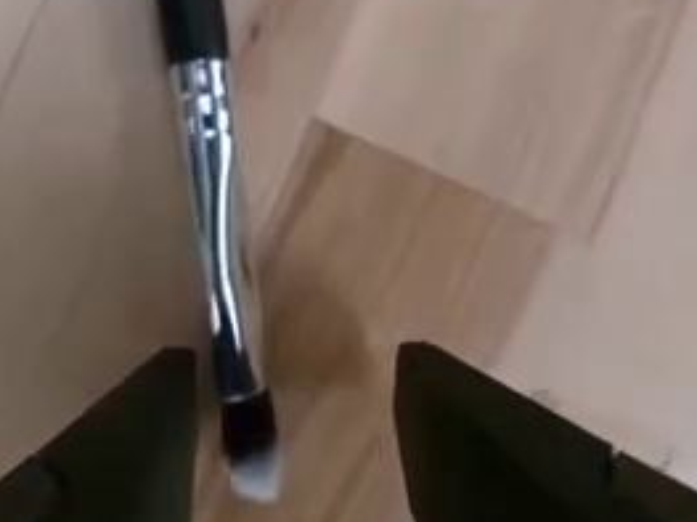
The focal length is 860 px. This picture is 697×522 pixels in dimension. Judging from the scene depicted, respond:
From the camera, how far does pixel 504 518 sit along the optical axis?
0.08 metres

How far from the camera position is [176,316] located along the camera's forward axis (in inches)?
4.09

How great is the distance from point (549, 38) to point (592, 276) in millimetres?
33

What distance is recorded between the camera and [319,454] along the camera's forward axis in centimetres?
11.1

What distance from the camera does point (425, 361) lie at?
102 mm

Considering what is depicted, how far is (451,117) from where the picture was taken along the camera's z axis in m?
0.11

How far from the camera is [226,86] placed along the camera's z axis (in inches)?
3.98

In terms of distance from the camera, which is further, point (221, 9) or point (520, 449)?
point (221, 9)

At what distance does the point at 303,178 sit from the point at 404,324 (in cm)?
2.3

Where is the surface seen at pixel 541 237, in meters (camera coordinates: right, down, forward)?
(0.025, -0.003, 0.119)

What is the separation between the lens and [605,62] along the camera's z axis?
12.1 cm

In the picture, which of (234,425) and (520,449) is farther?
(234,425)

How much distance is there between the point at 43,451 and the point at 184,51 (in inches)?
1.93

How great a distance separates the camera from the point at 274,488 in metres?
0.11

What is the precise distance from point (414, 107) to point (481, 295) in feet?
0.09

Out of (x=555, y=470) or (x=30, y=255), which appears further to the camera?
(x=30, y=255)

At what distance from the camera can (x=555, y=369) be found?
0.399 ft

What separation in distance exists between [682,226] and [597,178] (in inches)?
0.58

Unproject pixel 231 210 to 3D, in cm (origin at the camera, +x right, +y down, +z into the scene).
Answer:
(-1.4, -0.6, 10.3)

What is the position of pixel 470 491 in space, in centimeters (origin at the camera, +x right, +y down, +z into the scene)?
(1.1, 2.2, 8.5)

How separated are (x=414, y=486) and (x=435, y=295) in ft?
0.09
